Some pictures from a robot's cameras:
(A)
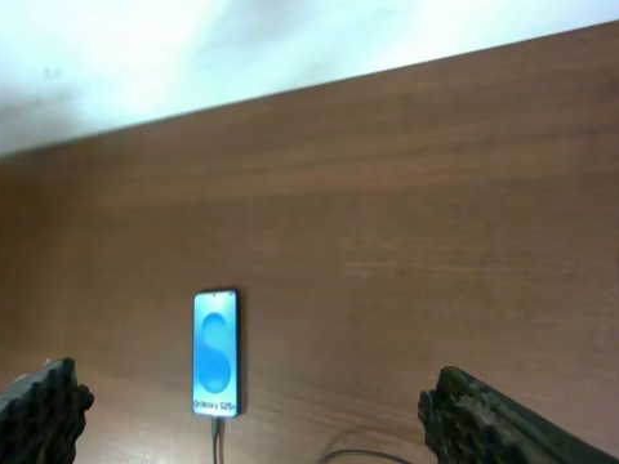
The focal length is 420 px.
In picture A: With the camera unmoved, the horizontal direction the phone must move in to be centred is right.
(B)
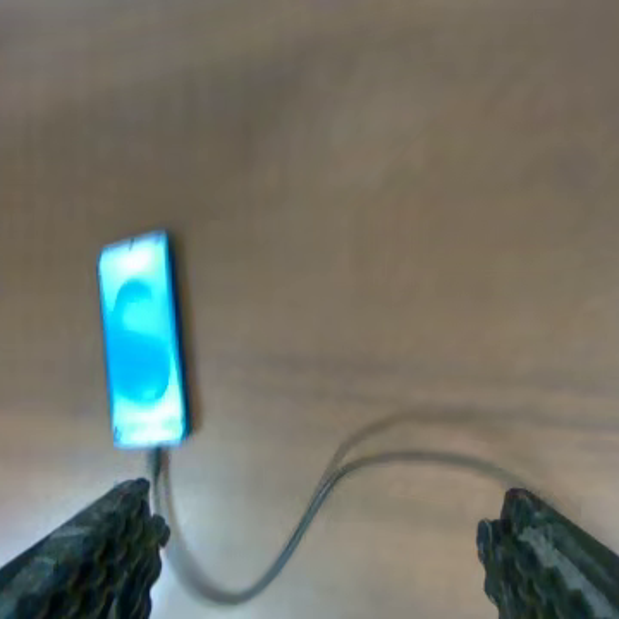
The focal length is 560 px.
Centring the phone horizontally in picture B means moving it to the right.
